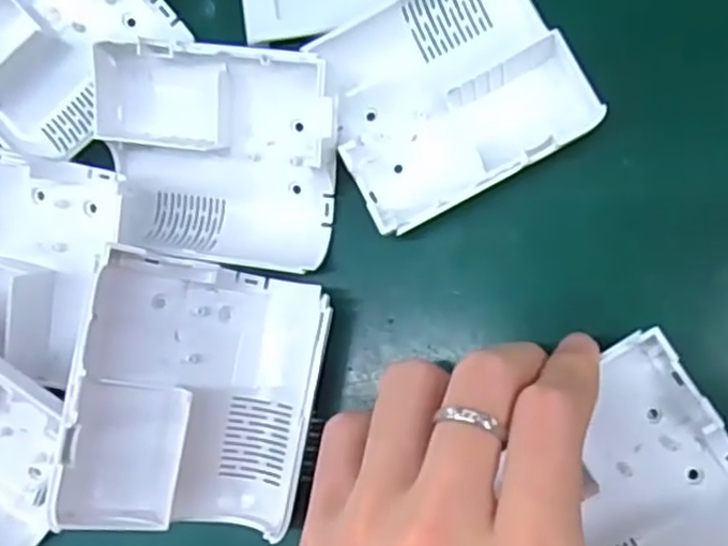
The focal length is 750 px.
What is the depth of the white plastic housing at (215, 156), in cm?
24.7
